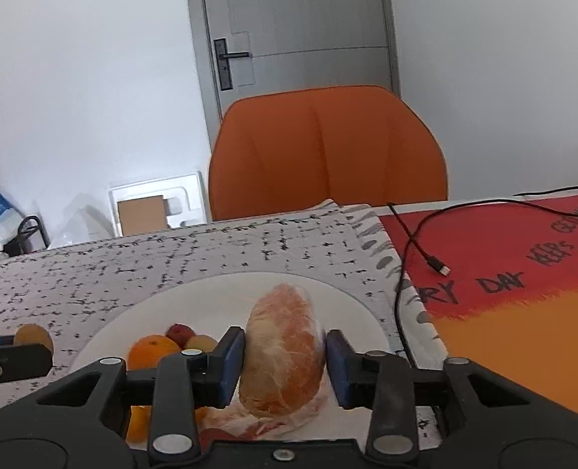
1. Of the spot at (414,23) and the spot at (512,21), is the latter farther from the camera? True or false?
False
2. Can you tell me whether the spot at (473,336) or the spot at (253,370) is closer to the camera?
The spot at (253,370)
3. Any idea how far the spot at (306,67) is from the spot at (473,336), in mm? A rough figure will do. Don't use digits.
One thousand five hundred ten millimetres
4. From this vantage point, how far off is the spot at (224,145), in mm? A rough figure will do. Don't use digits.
Six hundred eighty-two millimetres
